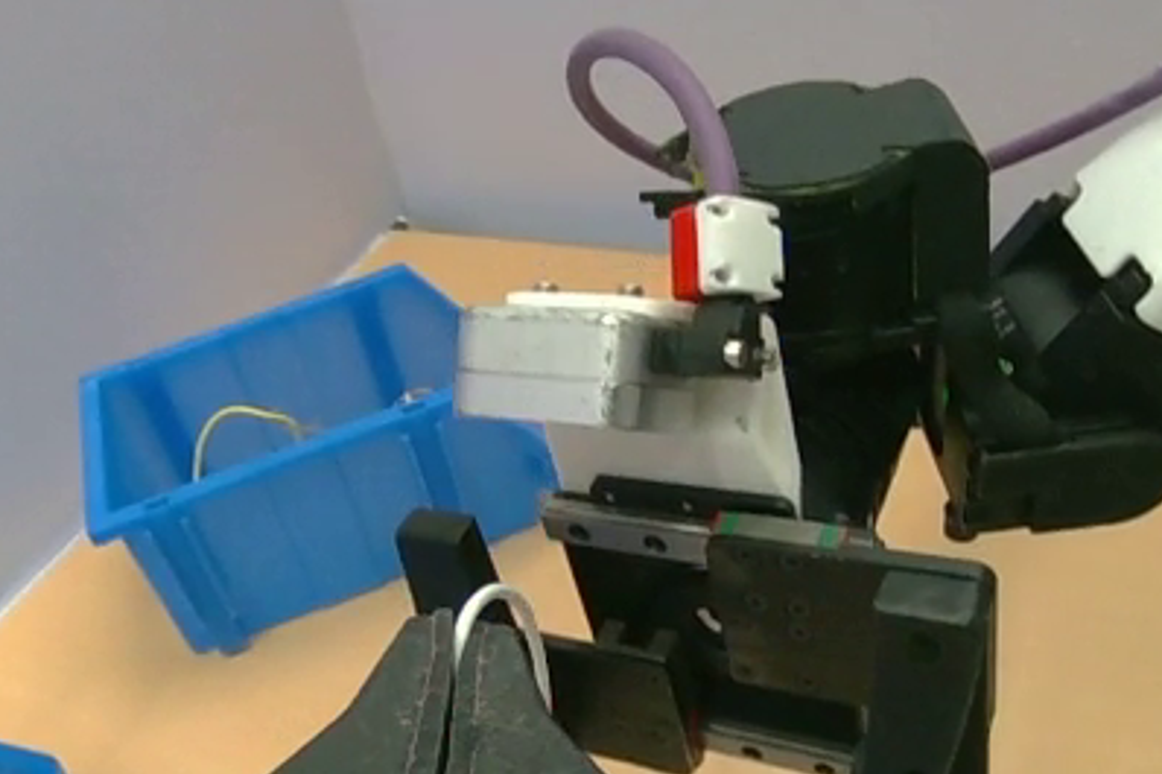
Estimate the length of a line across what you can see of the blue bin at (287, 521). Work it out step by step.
Actual size ≈ 17.7 cm
Opposite edges: (245, 321), (362, 592)
Size in pixels = √((362 - 245)² + (592 - 321)²) = 295 px
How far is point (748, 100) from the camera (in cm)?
29.6
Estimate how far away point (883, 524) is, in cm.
60.5
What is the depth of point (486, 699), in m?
0.112
